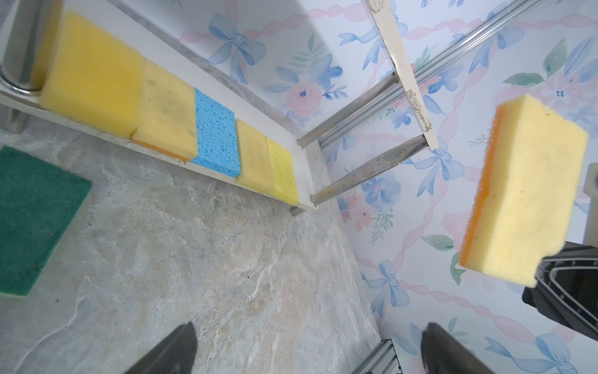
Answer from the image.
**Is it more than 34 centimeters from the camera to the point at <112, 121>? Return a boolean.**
False

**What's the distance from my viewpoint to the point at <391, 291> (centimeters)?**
Looks like 75.9 centimeters.

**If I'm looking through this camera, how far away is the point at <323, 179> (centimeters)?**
Its depth is about 84.2 centimeters.

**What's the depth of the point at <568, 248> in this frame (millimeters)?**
I'd estimate 187 millimeters.

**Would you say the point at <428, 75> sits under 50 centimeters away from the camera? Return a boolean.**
False

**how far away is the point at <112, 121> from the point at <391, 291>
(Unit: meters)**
roughly 0.811 meters

